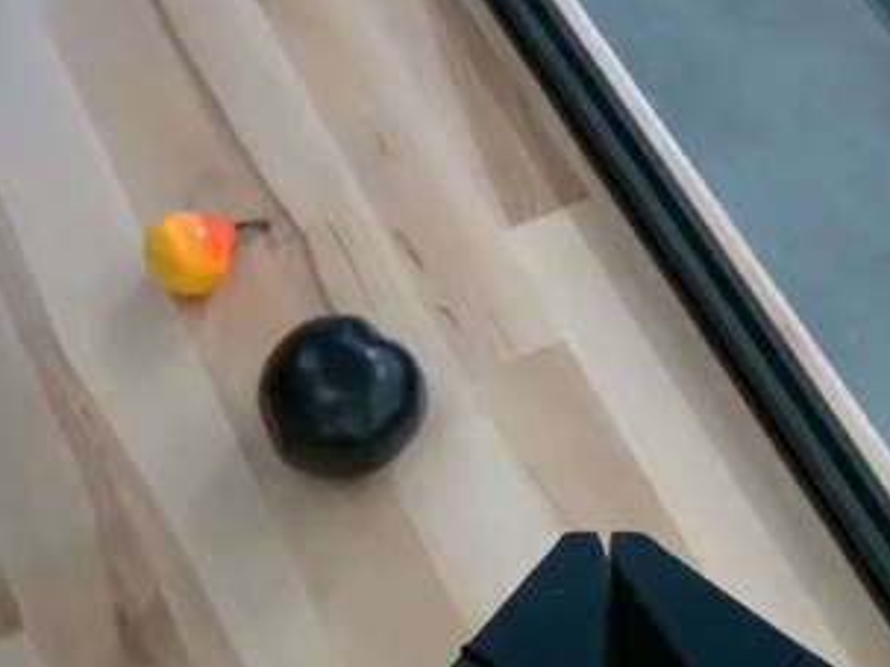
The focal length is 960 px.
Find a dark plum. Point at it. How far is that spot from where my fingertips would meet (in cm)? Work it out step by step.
Where the fingertips would meet: at (628, 583), depth ≈ 10.9 cm
Dark plum: at (339, 389), depth ≈ 32.2 cm
Ahead = object depth − fingertip depth = 32.2 − 10.9 = 21.3 cm
Right of the fingertips ≈ -7.6 cm
Down from the fingertips ≈ -2.9 cm
Straight-line distance = √(ahead² + right² + down²) = √(21.3² + (-7.6)² + (-2.9)²) = 22.8 cm
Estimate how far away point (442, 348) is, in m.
0.378
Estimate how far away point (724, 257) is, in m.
0.390
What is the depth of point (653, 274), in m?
0.403
